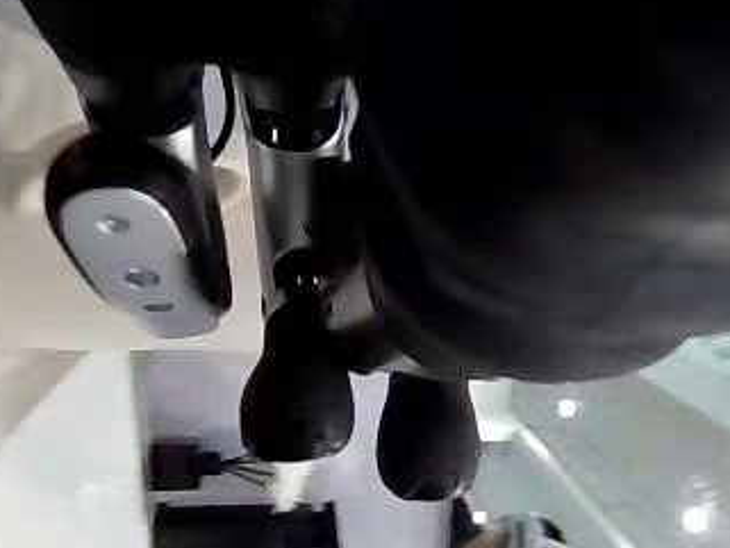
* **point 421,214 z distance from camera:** 71 mm
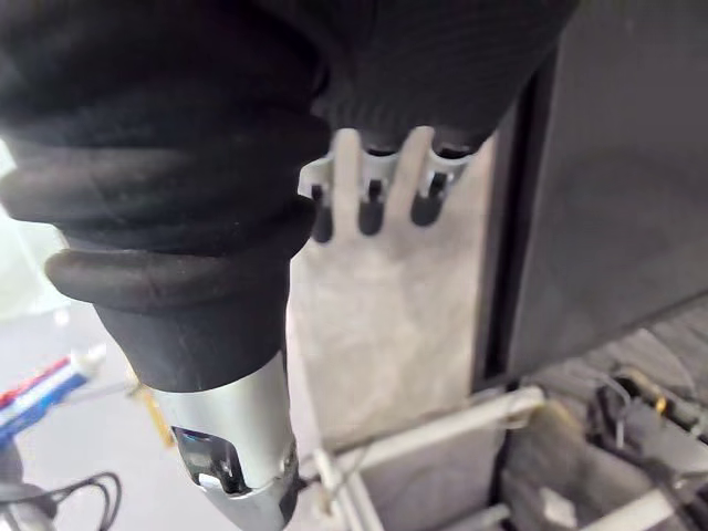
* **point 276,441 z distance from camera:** 87 mm
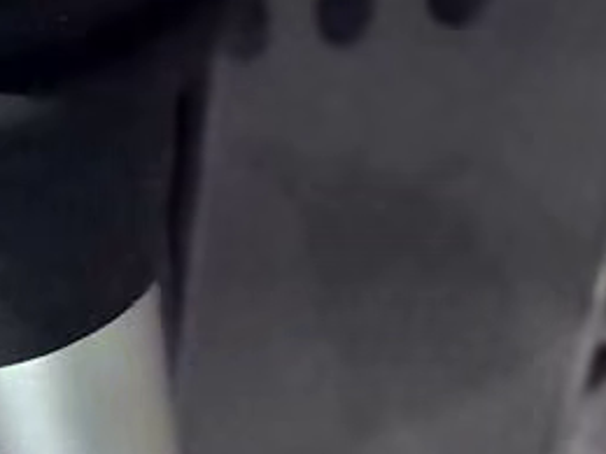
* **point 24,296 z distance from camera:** 69 mm
